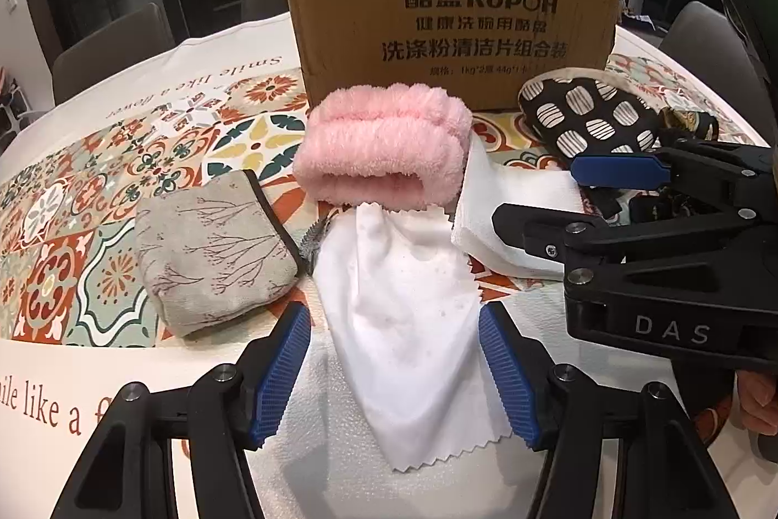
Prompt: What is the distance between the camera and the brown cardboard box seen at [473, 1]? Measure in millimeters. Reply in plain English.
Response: Looking through the camera, the brown cardboard box seen at [473, 1] is about 170 millimeters away.

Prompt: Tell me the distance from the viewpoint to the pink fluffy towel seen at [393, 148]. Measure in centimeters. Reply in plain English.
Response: The estimated depth of the pink fluffy towel seen at [393, 148] from the camera is 14.9 centimeters.

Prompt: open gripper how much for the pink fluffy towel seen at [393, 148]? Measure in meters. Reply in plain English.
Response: To fit around the pink fluffy towel seen at [393, 148], the fingers should spread 0.082 meters.

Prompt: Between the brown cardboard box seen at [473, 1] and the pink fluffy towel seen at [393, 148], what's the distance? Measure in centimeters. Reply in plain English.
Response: The pink fluffy towel seen at [393, 148] lies at a distance from the brown cardboard box seen at [473, 1] of about 11.3 centimeters.

